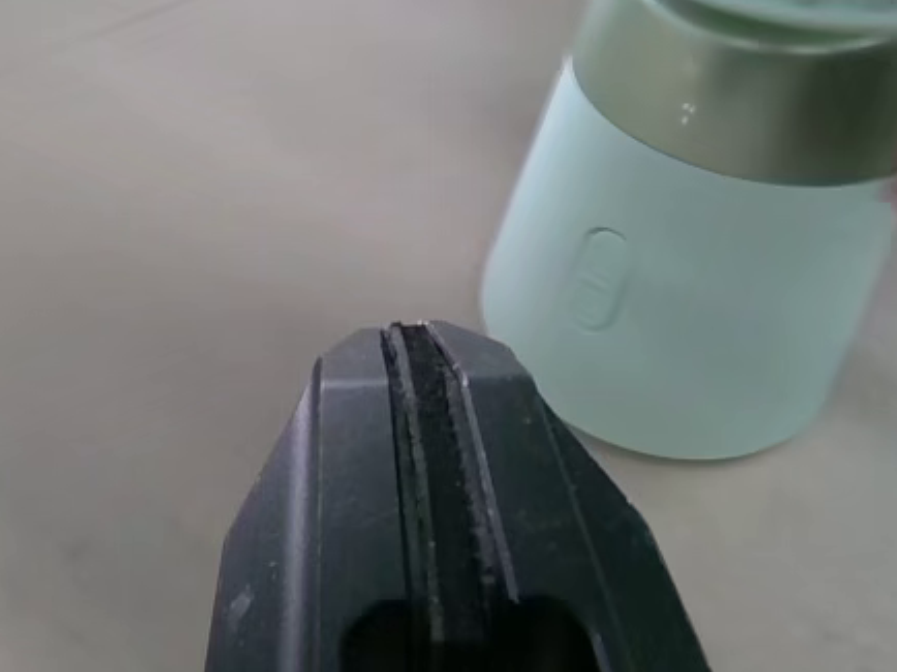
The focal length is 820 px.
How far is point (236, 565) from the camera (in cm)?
6.4
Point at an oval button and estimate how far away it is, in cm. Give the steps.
Location: (602, 261)
Edge pixels: (585, 329), (612, 229)
Size in pixels = √((612 − 585)² + (329 − 229)²) = 104 px
Physical size ≈ 2.1 cm
Depth = focal length × physical size ÷ size in pixels = 820 × 2.1 ÷ 104 = 16.6 cm
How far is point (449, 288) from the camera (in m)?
0.196
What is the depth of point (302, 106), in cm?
25.0
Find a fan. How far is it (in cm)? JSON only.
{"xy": [786, 13], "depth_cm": 10.0}
